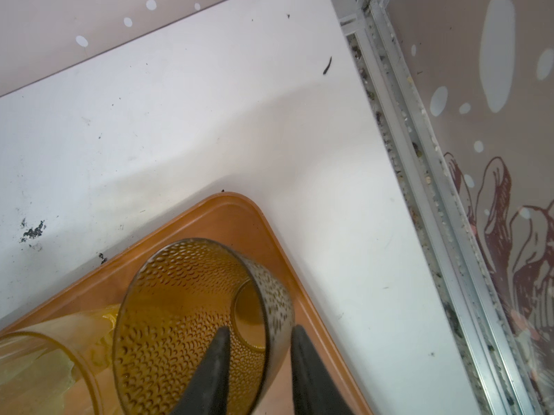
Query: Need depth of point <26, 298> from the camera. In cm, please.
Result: I'd say 20.6 centimetres.
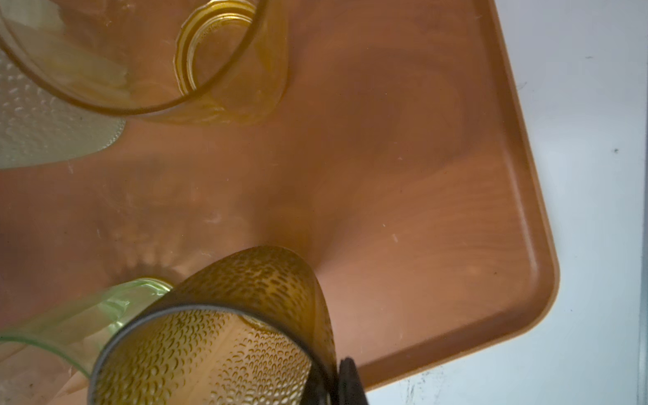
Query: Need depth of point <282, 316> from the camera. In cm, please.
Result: I'd say 7.9 centimetres.
